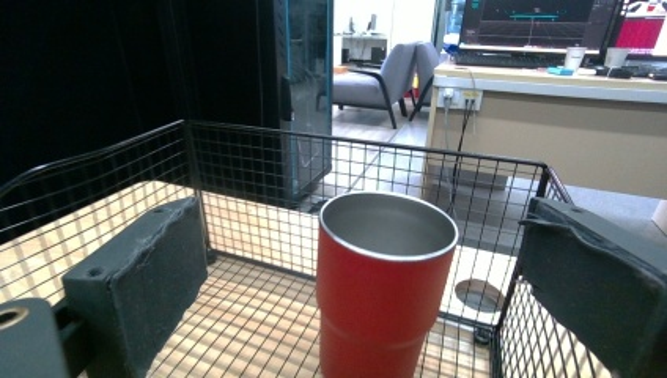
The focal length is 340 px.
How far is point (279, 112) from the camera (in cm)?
140.1
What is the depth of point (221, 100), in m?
1.380
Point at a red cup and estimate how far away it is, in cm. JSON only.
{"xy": [384, 290], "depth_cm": 18.1}
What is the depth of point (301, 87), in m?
1.710
